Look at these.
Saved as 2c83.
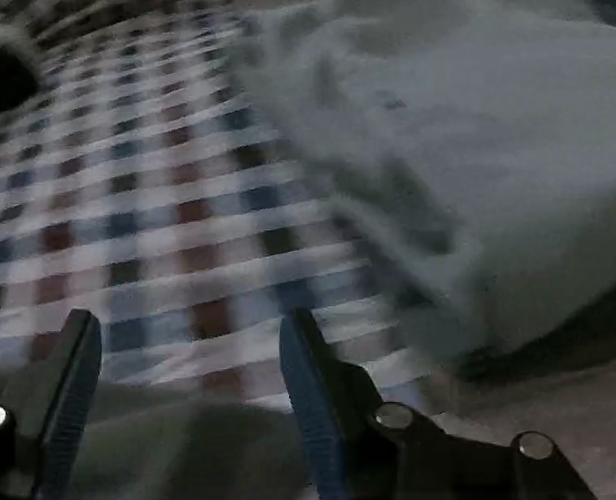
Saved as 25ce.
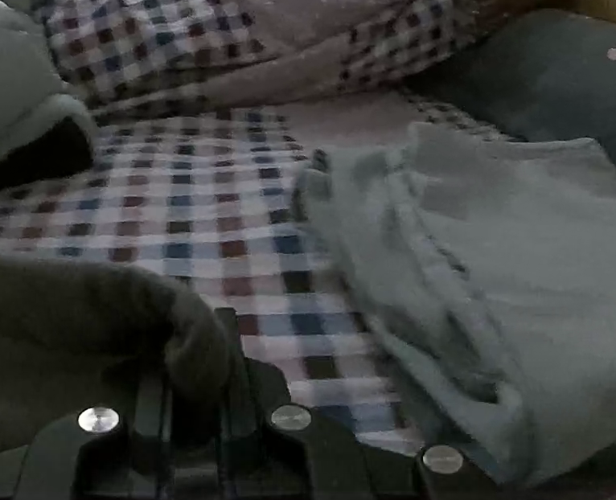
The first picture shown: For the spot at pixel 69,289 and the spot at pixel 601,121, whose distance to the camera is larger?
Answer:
spot at pixel 69,289
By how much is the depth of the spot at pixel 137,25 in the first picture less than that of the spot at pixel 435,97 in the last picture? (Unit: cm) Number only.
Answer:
27.1
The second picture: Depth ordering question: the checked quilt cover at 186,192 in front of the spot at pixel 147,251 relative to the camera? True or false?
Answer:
false
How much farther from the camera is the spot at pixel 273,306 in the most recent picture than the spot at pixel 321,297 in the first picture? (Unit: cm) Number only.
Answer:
10.7
